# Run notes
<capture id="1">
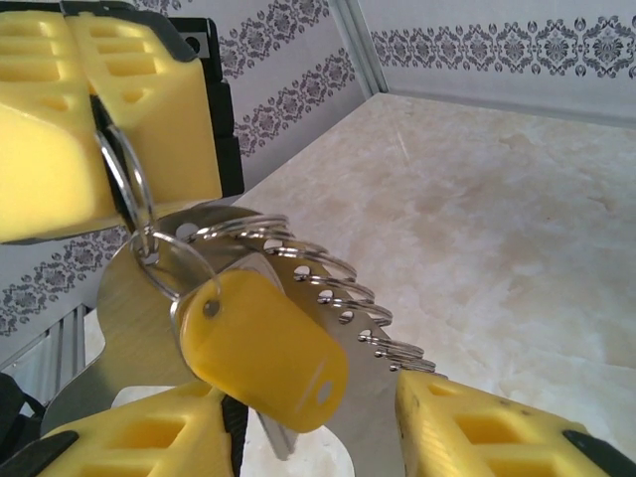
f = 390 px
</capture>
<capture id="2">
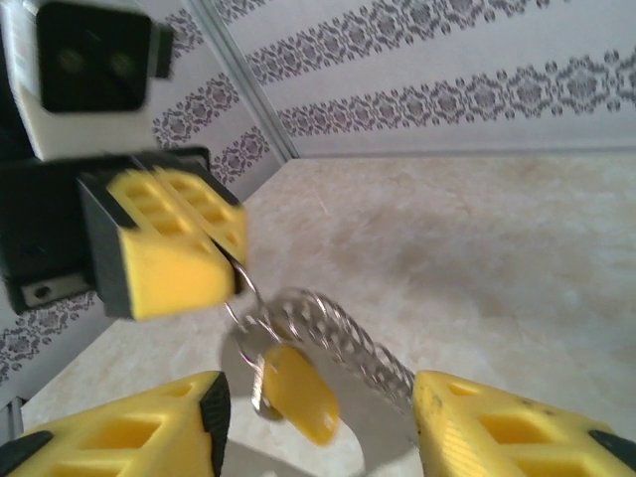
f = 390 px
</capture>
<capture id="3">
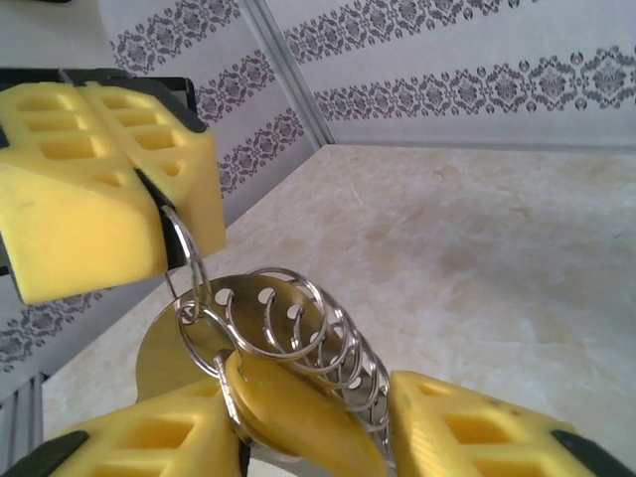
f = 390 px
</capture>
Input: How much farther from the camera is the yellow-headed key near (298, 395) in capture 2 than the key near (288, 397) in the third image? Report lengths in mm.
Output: 52
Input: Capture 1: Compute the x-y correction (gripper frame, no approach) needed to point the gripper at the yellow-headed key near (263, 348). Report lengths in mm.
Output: left: 12, then up: 18
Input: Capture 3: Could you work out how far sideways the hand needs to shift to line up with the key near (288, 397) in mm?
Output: left: 7
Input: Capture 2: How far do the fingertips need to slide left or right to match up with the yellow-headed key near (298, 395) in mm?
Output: left: 7
